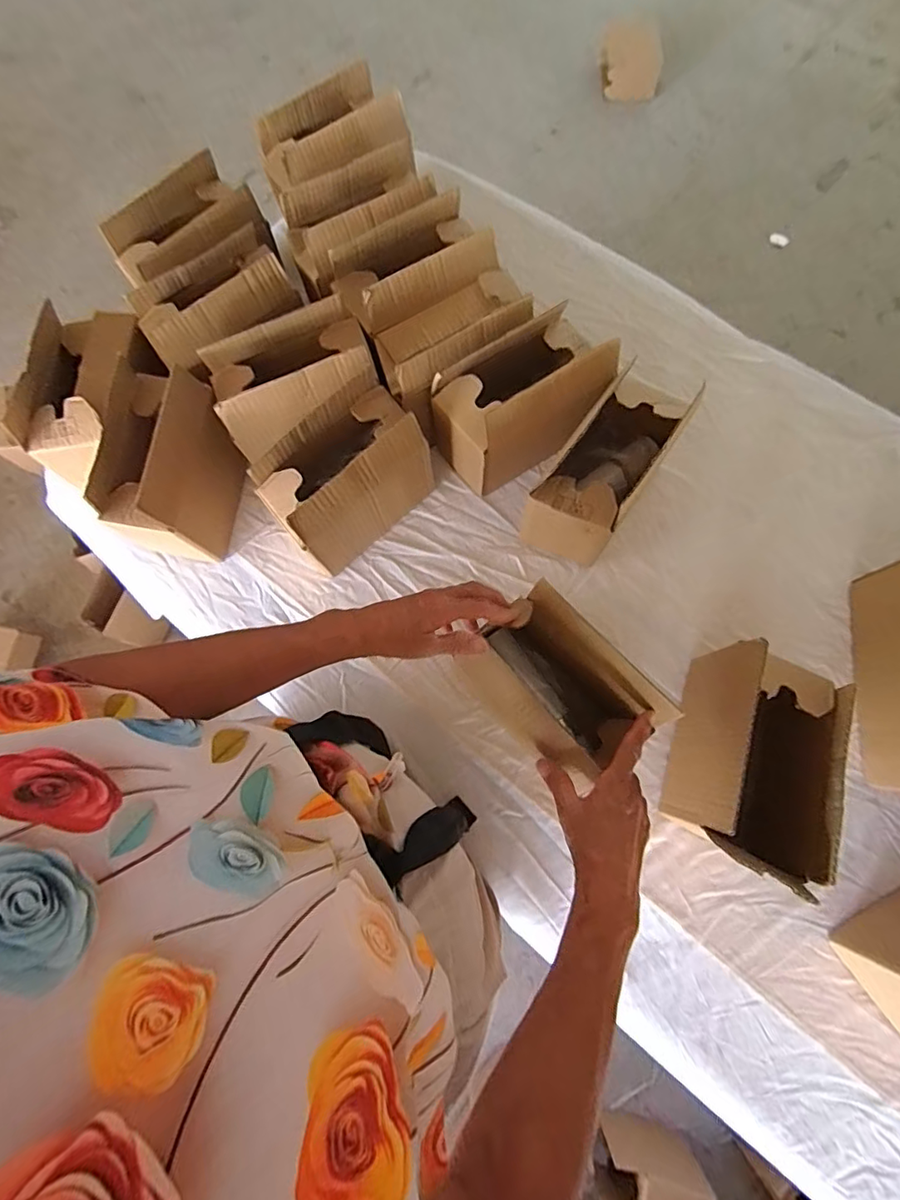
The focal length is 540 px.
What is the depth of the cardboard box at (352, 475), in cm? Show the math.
Edge pixels: (282, 527), (414, 415)
True size ~ 20.3 cm
Size in pixels = sqrt((414 - 282)**2 + (527 - 415)**2) = 173 px
Depth = focal length * true size / size in pixels = 540 * 20.3 / 173 = 63.4 cm
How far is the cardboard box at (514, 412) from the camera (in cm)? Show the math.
Edge pixels: (439, 450), (619, 342)
True size ~ 24.7 cm
Size in pixels = sqrt((619 - 439)**2 + (450 - 342)**2) = 210 px
Depth = focal length * true size / size in pixels = 540 * 24.7 / 210 = 63.5 cm
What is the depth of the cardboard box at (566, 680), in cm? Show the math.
Edge pixels: (486, 628), (613, 755)
True size ~ 17.9 cm
Size in pixels = sqrt((613 - 486)**2 + (755 - 628)**2) = 180 px
Depth = focal length * true size / size in pixels = 540 * 17.9 / 180 = 53.7 cm
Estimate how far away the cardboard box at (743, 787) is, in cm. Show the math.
Edge pixels: (758, 640), (758, 874)
True size ~ 23.2 cm
Size in pixels = 874 - 640 = 234 px
Depth = focal length * true size / size in pixels = 540 * 23.2 / 234 = 53.5 cm
